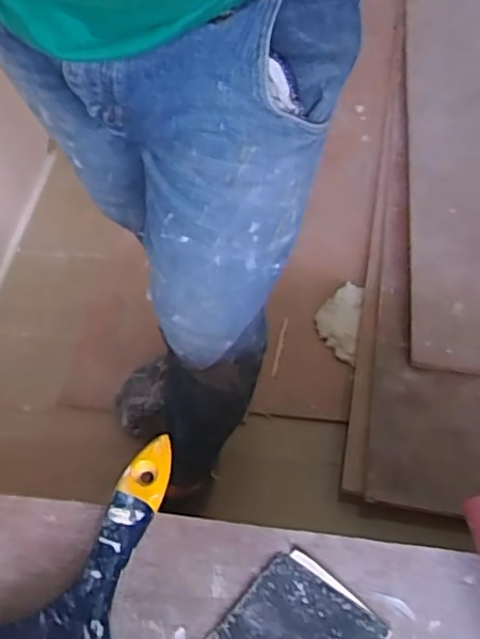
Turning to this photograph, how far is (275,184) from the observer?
0.506 metres

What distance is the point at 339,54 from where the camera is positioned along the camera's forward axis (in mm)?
431

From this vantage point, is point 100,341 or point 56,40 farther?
point 100,341

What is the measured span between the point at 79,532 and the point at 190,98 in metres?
0.299

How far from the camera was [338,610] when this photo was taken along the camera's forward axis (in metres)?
0.358

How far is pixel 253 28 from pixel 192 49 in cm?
4.5

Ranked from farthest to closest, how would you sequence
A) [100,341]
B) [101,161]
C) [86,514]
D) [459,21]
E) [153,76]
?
1. [459,21]
2. [100,341]
3. [101,161]
4. [153,76]
5. [86,514]

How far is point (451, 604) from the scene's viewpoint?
36.2cm

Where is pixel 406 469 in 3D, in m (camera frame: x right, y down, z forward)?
(0.271, 0.243, 1.020)

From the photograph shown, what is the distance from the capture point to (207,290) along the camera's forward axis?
0.591 m

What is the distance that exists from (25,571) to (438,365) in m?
0.853

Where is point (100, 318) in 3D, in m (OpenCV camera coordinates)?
(-0.279, -0.003, 1.253)

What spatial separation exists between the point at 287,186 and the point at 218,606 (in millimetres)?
314

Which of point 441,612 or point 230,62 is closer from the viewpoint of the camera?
point 441,612

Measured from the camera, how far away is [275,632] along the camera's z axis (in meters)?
0.353

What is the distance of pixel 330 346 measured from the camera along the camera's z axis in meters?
1.175

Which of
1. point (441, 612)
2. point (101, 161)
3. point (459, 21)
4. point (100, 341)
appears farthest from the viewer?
point (459, 21)

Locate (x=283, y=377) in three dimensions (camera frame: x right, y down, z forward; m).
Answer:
(0.082, 0.107, 1.177)

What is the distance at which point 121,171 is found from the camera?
2.192 feet

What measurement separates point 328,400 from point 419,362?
0.577 ft

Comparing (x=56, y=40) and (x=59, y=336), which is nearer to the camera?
(x=56, y=40)

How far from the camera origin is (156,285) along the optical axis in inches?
24.85

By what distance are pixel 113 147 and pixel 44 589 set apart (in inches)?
16.51
